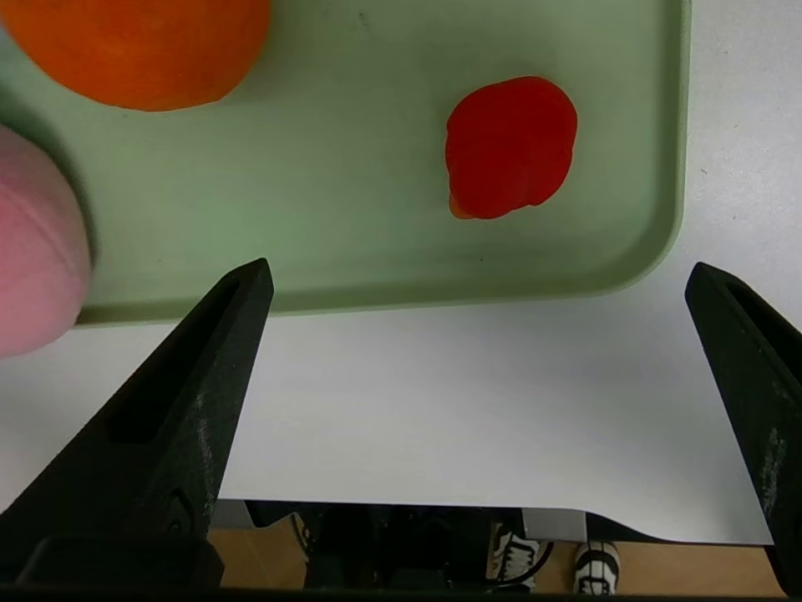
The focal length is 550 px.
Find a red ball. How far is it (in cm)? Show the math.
Location: (510, 147)
Opposite edges: (511, 79), (511, 211)
Span in the image = 211 − 79 = 132 px
Real span ≈ 4.7 cm
Depth = focal length × real span ÷ span in the image = 550 × 4.7 ÷ 132 = 19.6 cm
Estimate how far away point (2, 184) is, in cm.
20.6
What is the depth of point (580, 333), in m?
0.246
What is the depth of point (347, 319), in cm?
26.7
